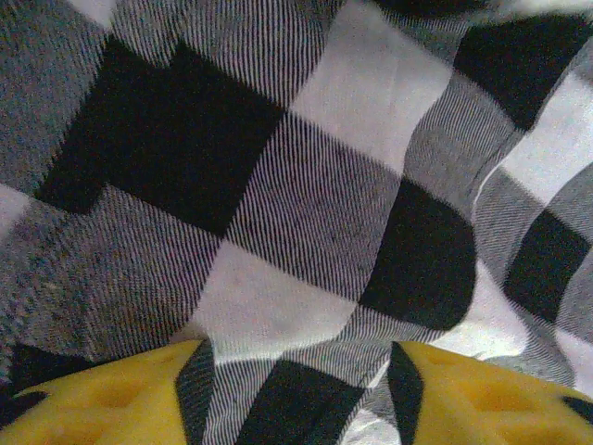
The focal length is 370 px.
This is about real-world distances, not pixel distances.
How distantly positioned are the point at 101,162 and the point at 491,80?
0.403 feet

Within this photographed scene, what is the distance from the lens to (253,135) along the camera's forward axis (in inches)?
3.81

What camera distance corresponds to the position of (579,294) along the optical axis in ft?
0.544

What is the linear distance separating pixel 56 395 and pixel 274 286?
0.054m

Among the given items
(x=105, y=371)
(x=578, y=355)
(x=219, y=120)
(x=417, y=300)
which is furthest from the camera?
(x=578, y=355)

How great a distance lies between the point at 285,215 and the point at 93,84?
0.057m

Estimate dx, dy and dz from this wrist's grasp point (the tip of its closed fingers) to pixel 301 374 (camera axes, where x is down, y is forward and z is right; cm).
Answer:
(2.1, 2.7, 0.1)

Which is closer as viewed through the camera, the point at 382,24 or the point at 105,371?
the point at 105,371

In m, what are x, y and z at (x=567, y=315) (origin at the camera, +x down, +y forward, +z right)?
(0.042, 0.162, 0.122)

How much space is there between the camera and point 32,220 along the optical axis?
0.085 meters

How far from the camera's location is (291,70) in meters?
0.096

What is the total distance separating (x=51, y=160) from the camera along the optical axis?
3.31 inches

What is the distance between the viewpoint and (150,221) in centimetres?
9.3

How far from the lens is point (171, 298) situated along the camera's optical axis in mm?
93

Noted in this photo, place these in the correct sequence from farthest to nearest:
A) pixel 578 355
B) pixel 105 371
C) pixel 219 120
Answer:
pixel 578 355 → pixel 219 120 → pixel 105 371

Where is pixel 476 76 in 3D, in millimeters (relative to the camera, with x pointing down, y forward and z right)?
(-49, 120, 60)

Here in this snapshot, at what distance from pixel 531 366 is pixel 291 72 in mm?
150

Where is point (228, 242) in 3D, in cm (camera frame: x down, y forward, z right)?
(0.5, 9.9, -1.8)

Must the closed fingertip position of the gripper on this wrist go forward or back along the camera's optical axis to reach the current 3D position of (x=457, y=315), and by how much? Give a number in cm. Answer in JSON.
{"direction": "forward", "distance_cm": 3.0}

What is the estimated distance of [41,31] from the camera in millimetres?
77

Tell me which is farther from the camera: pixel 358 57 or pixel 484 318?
pixel 484 318

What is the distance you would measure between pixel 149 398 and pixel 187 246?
0.134 feet

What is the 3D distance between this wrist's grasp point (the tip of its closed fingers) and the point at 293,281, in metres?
0.016

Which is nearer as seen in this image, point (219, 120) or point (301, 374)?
point (219, 120)

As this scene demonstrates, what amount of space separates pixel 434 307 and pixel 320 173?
0.060m

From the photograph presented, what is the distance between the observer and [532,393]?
63 mm

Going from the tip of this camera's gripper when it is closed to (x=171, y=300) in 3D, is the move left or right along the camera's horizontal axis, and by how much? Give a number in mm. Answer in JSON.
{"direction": "left", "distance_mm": 33}
